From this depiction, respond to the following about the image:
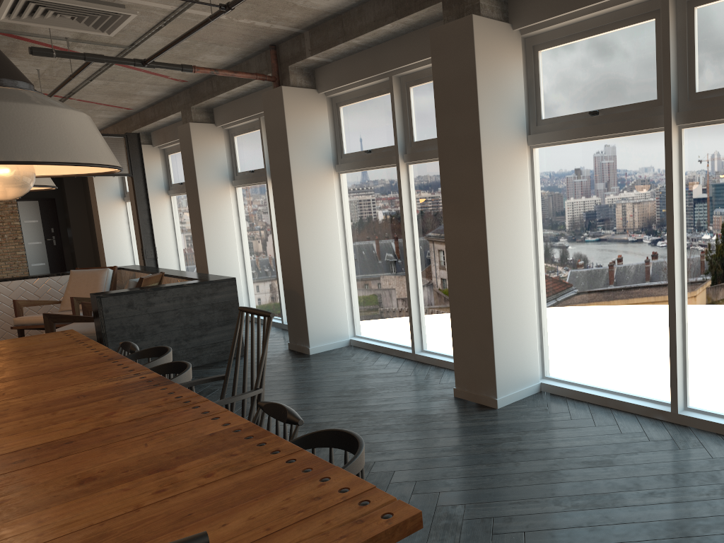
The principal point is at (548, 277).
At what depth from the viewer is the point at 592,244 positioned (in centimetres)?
411

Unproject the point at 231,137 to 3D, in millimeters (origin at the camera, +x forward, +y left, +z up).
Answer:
(7941, 4286, 1889)

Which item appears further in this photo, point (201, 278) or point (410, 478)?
point (201, 278)

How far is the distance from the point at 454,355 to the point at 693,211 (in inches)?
81.3

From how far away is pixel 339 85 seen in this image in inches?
224

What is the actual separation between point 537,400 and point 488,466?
1065 mm

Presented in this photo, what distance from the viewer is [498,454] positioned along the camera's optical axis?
3.41 meters

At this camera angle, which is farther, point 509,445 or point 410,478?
point 509,445

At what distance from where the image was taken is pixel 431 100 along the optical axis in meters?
5.09

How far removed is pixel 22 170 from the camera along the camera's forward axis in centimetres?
103

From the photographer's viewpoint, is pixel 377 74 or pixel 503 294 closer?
pixel 503 294

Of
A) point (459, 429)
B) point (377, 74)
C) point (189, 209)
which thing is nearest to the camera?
point (459, 429)

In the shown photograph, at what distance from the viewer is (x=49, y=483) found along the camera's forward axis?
1.54 m

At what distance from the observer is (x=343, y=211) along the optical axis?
6.25 meters

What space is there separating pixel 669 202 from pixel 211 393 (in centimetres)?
403

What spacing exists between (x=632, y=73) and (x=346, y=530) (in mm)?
3241

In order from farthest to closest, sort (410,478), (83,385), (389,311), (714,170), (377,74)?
(389,311) → (377,74) → (714,170) → (410,478) → (83,385)

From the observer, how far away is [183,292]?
224 inches

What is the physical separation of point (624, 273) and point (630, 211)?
1.38 ft

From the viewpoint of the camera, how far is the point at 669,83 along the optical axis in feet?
11.3

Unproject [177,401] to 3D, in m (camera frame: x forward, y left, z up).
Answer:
(2.16, 1.36, -0.46)

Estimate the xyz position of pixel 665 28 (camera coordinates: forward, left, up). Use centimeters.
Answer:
(342, -68, 145)

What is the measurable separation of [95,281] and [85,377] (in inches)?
232
